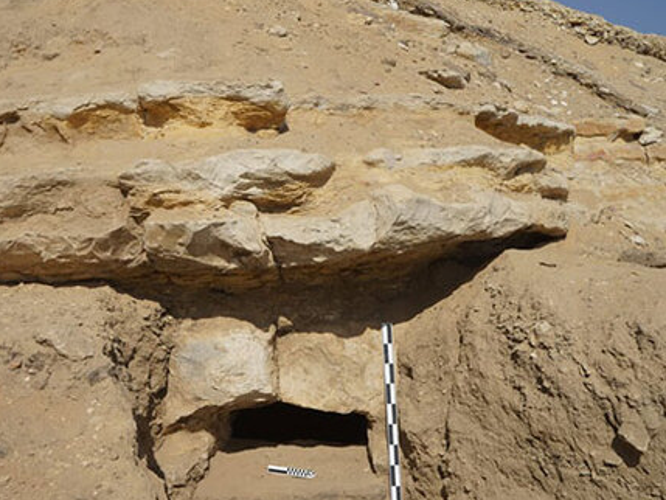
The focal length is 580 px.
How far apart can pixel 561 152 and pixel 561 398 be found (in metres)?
2.96

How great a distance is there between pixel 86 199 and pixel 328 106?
2.27 m

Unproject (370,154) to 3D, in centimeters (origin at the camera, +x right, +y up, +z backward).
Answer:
(30, 79, -486)

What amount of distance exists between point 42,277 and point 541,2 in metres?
9.09

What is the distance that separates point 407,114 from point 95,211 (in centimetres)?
292

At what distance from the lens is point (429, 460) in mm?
4838

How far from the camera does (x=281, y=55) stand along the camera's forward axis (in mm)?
5943

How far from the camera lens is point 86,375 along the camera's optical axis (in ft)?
12.5

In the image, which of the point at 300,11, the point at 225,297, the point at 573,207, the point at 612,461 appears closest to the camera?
the point at 612,461

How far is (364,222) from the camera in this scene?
4.53m

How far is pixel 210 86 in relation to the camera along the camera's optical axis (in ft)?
15.5

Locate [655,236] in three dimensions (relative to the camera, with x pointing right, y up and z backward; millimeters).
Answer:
(3128, 129, -5977)

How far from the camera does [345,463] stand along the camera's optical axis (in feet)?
17.2

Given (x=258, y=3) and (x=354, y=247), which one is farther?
(x=258, y=3)

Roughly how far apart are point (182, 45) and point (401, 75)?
2.32 meters

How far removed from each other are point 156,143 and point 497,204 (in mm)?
2853

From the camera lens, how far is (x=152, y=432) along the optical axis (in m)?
4.48

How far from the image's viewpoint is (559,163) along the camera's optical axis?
20.6 ft

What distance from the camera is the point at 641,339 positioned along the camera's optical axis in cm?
426

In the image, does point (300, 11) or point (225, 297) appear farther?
point (300, 11)

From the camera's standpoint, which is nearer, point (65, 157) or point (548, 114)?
point (65, 157)

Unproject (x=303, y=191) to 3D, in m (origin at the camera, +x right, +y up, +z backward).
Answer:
(-0.24, 0.46, -4.56)

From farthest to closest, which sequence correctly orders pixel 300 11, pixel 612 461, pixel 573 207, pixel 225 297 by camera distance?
1. pixel 300 11
2. pixel 573 207
3. pixel 225 297
4. pixel 612 461
